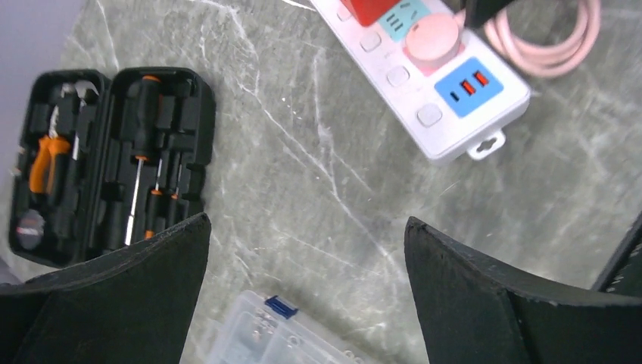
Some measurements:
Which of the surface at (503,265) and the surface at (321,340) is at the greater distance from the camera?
surface at (321,340)

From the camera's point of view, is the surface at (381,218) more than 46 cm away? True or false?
false

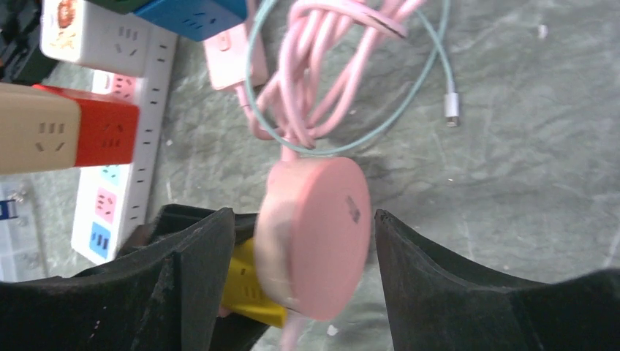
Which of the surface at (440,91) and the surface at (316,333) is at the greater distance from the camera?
surface at (316,333)

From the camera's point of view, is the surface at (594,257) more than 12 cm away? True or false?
true

